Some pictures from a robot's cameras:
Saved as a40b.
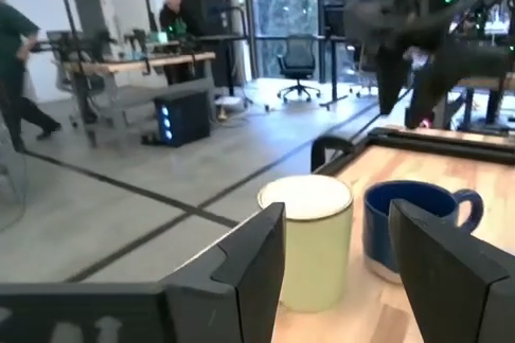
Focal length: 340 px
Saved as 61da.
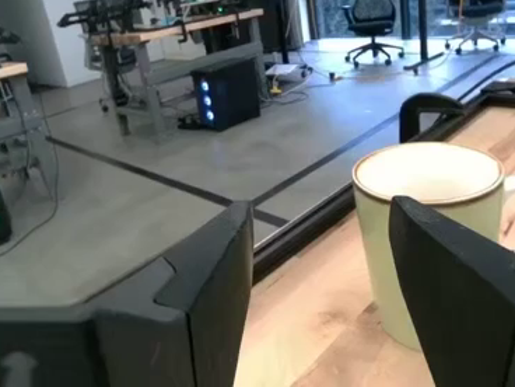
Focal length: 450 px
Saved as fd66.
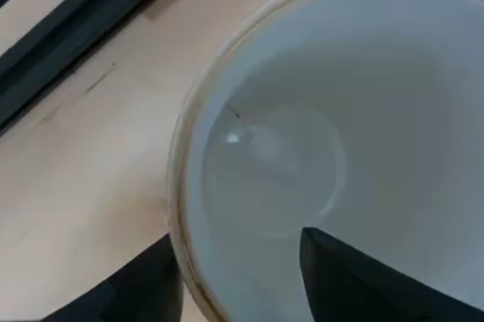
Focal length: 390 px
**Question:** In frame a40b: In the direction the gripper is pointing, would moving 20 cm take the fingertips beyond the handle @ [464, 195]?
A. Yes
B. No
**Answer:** B. No

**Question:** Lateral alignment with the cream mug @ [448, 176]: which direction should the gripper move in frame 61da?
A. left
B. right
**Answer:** B. right

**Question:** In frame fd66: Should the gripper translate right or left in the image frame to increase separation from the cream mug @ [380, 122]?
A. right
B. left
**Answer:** B. left

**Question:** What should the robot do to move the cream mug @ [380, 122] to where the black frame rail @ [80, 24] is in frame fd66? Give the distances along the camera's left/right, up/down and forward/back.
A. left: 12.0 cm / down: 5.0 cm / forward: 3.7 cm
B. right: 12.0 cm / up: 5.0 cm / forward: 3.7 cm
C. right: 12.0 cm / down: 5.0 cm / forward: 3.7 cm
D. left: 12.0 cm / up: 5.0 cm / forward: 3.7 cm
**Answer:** D. left: 12.0 cm / up: 5.0 cm / forward: 3.7 cm

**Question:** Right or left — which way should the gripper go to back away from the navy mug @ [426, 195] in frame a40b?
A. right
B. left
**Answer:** B. left

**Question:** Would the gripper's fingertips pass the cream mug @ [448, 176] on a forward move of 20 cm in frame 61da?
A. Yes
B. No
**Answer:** A. Yes

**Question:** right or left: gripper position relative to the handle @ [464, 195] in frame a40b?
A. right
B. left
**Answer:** B. left

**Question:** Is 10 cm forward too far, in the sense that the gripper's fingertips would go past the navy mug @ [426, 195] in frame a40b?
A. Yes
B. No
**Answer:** B. No

